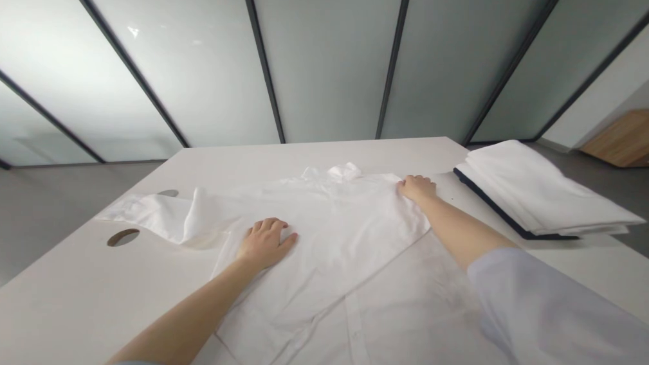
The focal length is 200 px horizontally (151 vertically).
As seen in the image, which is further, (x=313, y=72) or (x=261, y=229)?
(x=313, y=72)

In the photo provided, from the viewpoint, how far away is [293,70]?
5.398 feet

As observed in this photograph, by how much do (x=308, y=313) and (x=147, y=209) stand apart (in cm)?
53.1

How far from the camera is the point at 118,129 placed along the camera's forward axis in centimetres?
188.5

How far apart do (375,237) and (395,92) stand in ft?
6.093

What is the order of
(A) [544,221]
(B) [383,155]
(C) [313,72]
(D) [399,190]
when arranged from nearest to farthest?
1. (A) [544,221]
2. (D) [399,190]
3. (B) [383,155]
4. (C) [313,72]

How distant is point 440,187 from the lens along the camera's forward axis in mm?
604

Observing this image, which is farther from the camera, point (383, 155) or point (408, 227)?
point (383, 155)

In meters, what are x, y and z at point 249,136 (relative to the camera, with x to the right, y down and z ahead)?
(-0.736, -0.606, 1.952)

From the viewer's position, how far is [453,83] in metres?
1.675

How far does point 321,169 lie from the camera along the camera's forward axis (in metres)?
0.678

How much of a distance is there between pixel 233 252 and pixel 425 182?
52.4 cm

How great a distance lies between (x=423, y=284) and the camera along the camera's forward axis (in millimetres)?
350

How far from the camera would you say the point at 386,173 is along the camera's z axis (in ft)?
2.160

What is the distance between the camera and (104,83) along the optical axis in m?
1.551

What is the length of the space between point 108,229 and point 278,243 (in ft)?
1.495

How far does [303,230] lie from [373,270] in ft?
0.579

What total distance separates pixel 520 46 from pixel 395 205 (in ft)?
6.984

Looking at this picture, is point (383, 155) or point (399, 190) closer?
point (399, 190)

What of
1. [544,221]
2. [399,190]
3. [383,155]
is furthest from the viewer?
[383,155]

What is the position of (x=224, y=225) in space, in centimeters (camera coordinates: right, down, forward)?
(-23.6, 13.5, 47.5)

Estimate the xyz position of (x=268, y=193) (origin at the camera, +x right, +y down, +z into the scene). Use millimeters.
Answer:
(-165, 43, 584)

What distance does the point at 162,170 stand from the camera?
73.2 centimetres
